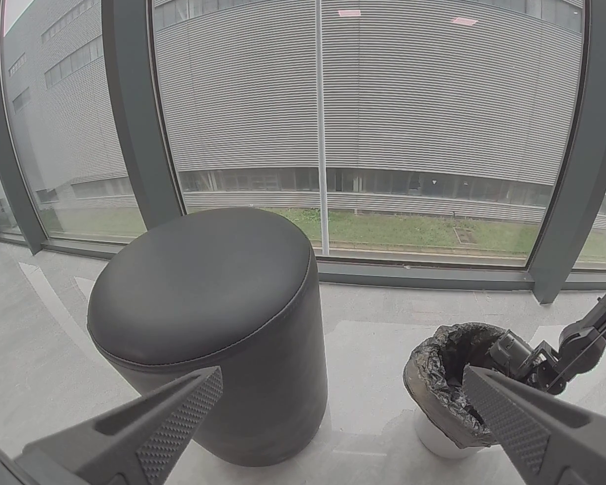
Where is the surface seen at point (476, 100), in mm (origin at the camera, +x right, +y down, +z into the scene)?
(487, -419, 580)

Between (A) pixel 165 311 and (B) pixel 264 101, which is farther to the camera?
(B) pixel 264 101

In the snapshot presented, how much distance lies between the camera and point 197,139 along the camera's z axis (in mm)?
862

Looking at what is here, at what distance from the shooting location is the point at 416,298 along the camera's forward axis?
821 millimetres

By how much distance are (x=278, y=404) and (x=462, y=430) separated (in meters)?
0.28

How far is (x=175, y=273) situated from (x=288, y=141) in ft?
1.98

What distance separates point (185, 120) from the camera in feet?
2.73

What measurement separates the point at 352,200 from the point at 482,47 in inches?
24.52

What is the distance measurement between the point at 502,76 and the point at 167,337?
947 millimetres

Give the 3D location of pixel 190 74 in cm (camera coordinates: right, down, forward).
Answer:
(-39.1, -55.3, 74.1)

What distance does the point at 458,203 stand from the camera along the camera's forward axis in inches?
29.53

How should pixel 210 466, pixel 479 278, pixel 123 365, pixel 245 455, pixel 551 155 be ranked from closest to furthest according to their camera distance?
pixel 123 365 < pixel 245 455 < pixel 210 466 < pixel 551 155 < pixel 479 278

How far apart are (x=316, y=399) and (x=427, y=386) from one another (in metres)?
0.19

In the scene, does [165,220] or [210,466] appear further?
[165,220]

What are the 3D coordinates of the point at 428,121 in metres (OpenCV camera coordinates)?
(0.357, -0.359, 0.652)

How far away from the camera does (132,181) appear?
0.82 metres

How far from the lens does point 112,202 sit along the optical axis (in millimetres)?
1106

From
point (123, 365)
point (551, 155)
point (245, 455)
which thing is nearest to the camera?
point (123, 365)

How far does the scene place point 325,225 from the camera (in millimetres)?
915

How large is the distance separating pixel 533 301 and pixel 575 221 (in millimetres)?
349

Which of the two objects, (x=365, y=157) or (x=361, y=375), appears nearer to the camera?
(x=361, y=375)

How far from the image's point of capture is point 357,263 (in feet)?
3.14

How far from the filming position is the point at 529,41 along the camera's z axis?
434 millimetres
